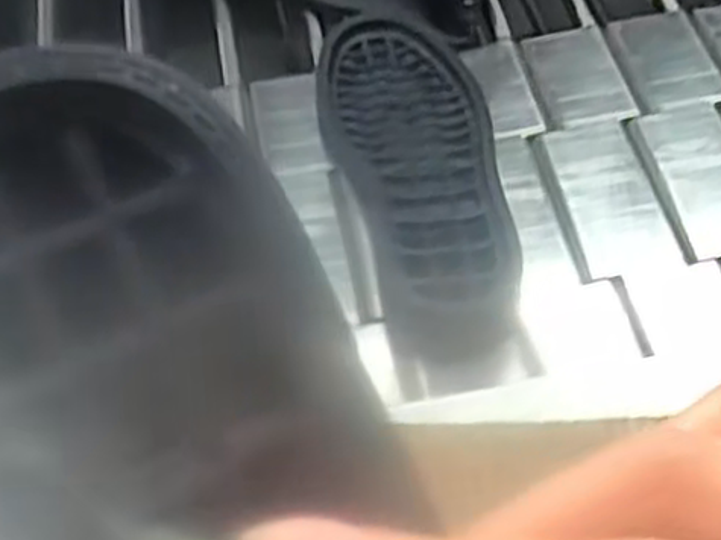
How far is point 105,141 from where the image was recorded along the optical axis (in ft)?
0.67

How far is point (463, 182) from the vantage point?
0.66 metres

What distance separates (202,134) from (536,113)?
0.55m

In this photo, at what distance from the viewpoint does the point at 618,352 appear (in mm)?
598

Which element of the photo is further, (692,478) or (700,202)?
(700,202)

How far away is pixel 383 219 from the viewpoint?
63.2cm

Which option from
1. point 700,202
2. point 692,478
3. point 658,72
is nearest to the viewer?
point 692,478

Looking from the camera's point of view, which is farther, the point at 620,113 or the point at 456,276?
the point at 620,113

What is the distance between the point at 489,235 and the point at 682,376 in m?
0.13

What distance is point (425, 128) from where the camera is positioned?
70.5cm

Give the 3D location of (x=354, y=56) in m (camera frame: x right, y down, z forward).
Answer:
(-0.004, -0.146, 0.752)

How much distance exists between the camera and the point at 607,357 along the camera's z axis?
0.60 m

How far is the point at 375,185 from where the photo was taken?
2.160ft

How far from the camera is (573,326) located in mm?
611

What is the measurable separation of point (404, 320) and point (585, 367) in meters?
0.10

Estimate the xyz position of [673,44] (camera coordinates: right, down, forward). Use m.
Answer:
(0.217, -0.156, 0.751)

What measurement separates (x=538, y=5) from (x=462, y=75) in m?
0.50

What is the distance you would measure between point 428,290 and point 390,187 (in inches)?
3.29

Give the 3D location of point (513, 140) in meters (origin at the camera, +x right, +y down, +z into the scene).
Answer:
(0.100, -0.085, 0.709)

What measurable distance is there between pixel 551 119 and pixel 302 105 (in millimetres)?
165

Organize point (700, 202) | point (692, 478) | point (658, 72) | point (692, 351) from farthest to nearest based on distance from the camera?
1. point (658, 72)
2. point (700, 202)
3. point (692, 351)
4. point (692, 478)

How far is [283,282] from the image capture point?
205 mm

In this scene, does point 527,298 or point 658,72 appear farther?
point 658,72
